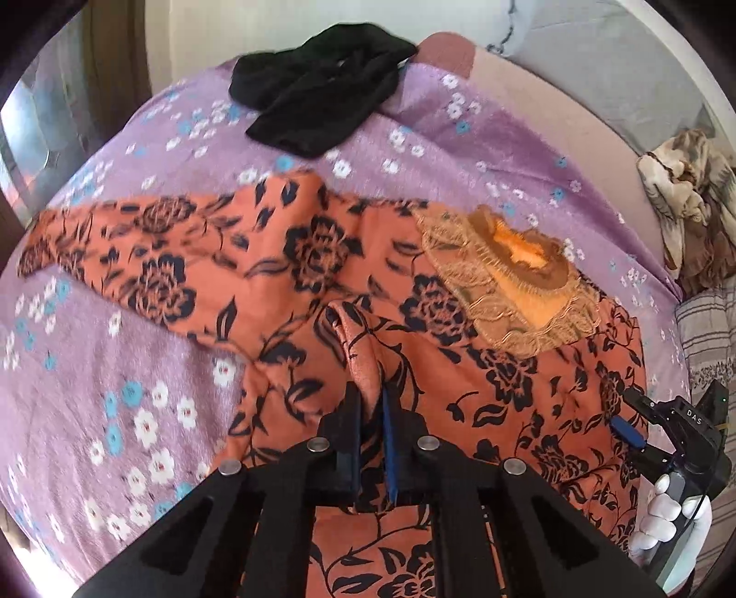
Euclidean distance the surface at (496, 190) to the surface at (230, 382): 13.9 inches
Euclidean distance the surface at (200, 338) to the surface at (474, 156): 16.2 inches
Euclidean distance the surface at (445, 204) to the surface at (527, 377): 7.6 inches
